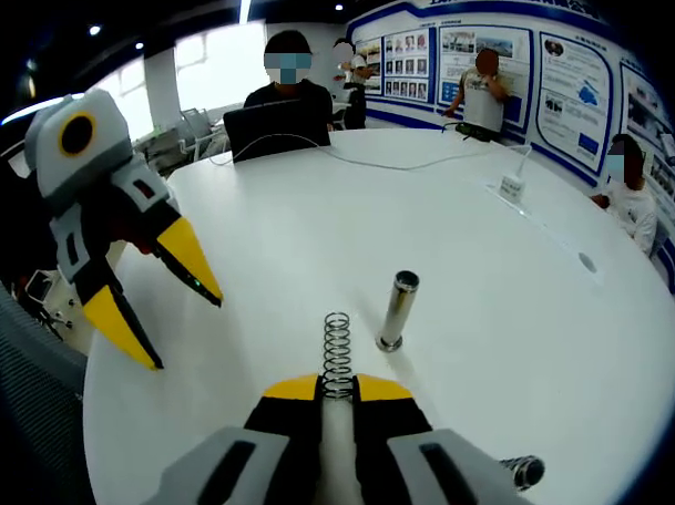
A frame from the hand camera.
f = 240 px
Of the point at (x=430, y=371) and the point at (x=509, y=309), the more distant from the viewpoint is the point at (x=509, y=309).
Seen from the camera, the point at (x=527, y=183) lies at a depth of 0.383 meters.
From where the picture was taken, the point at (x=217, y=380) is about 0.116 meters away.
The distance of the point at (x=242, y=99) from the point at (x=519, y=307) is about 4.739 meters.
Looking through the camera, the point at (x=357, y=186) is about 0.315 meters away.
Depth-wise, of the point at (x=242, y=99) and the point at (x=519, y=307), the nearer is the point at (x=519, y=307).
